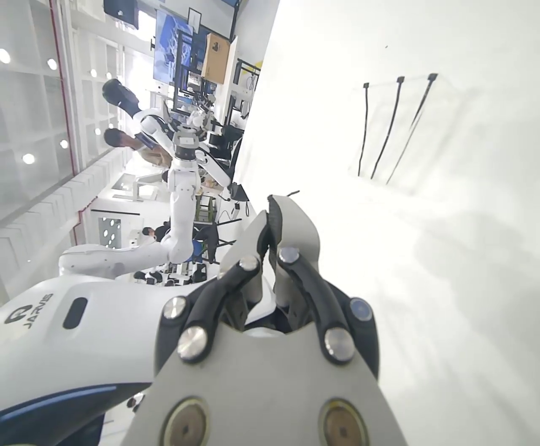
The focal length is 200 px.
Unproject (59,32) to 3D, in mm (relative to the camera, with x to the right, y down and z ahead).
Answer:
(-4225, -3572, 3591)

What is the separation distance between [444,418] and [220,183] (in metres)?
2.079

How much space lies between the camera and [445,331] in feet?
0.503

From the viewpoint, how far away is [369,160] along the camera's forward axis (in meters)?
0.235

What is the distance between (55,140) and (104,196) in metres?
1.451

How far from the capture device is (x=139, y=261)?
655mm

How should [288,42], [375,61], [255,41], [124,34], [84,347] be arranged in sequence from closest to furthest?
[375,61] < [84,347] < [288,42] < [255,41] < [124,34]

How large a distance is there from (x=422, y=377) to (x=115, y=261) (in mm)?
765

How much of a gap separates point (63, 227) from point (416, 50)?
6352 mm

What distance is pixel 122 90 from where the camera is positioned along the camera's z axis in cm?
144.3

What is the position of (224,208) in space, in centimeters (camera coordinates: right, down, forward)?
(-91.1, -11.8, 357.9)

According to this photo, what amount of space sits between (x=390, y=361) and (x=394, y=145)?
0.222 metres

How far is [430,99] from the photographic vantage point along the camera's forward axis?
183 mm

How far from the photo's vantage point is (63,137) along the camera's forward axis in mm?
4214

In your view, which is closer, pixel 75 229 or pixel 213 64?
pixel 213 64

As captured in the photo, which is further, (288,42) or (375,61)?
(288,42)

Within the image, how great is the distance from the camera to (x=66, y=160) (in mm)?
4329

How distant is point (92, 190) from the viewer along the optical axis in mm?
4708

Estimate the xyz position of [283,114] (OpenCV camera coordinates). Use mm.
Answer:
(26, -241, 460)

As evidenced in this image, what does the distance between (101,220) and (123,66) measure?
3.718 metres

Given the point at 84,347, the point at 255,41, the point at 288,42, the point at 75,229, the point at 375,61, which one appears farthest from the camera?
the point at 75,229

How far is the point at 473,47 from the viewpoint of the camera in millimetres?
158
